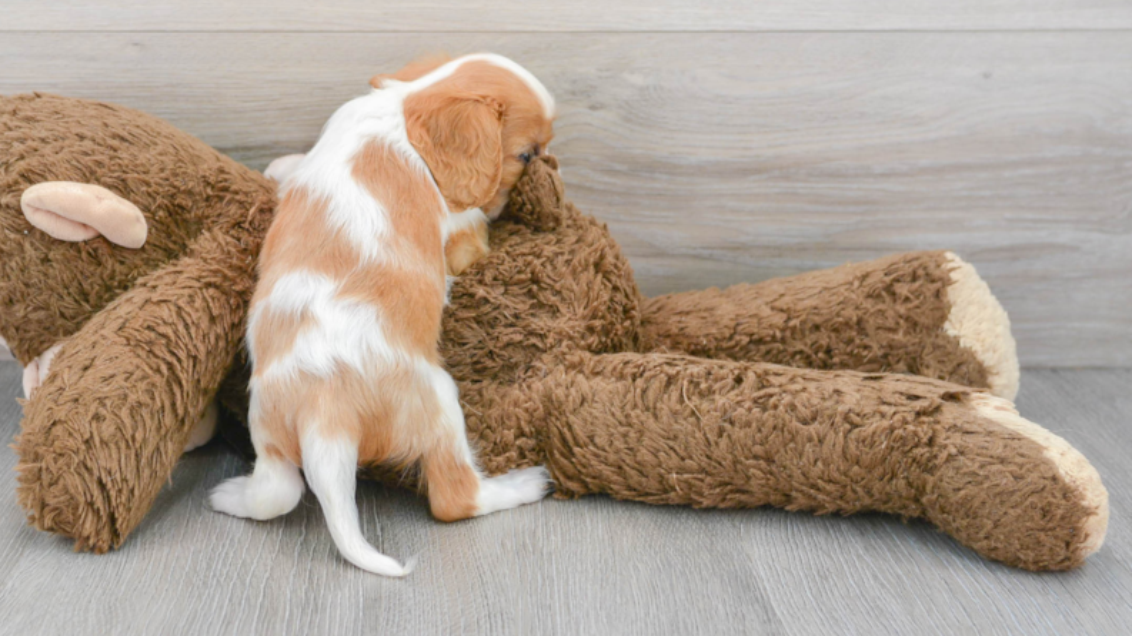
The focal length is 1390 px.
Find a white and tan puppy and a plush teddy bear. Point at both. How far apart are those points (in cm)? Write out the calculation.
White and tan puppy: pixel (383, 294), depth ≈ 72.5 cm
Plush teddy bear: pixel (520, 351), depth ≈ 79.5 cm
Gap across the image ≈ 8.4 cm
Depth gap = 79.5 - 72.5 = 7.0 cm
Total distance = √(gap across the image² + depth gap²) = √(8.4² + 7.0²) = 10.9 cm
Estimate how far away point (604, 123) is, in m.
0.897
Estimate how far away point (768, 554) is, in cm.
71.2
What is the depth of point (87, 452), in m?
0.701
